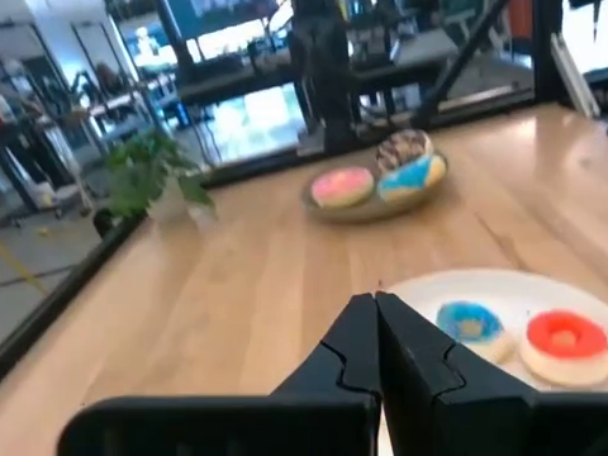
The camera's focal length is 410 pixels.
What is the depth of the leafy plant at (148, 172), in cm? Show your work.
Actual span ≈ 12.5 cm
Opposite edges: (112, 176), (199, 167)
Apparent span = √((199 - 112)² + (176 - 167)²) = 87 px
Distance = focal length × actual span / apparent span = 410 × 12.5 / 87 = 58.9 cm
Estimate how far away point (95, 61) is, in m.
3.700
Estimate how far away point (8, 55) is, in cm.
336.8
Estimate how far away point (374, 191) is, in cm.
50.9
